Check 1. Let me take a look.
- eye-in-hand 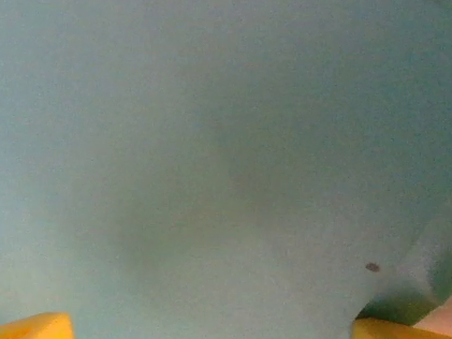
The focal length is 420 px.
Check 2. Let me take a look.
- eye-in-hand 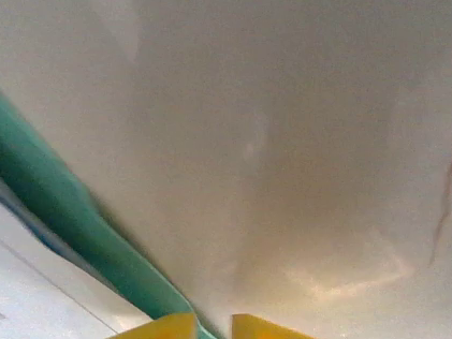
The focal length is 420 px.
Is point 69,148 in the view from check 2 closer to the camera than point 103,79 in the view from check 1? yes
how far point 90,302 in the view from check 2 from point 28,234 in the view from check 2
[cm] 2.5 cm
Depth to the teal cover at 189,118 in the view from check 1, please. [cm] 8.2 cm
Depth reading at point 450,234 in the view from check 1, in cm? 6.9 cm
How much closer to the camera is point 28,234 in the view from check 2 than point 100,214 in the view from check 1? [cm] 4.3 cm
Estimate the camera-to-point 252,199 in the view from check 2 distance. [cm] 6.5 cm
